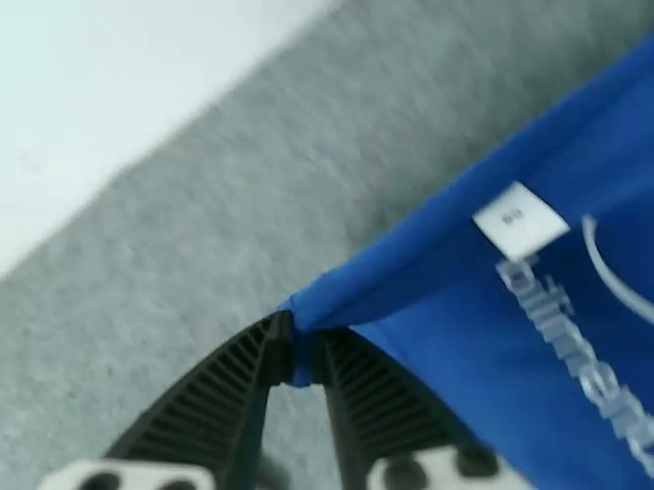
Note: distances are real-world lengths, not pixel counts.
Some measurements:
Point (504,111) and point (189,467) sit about 22.2 cm from each other.
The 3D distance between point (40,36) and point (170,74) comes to 7.2 cm.
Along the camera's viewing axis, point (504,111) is 23.6 cm out.
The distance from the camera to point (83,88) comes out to 26.7 cm.
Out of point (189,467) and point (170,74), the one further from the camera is point (170,74).
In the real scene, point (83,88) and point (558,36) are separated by 26.0 cm, point to point.
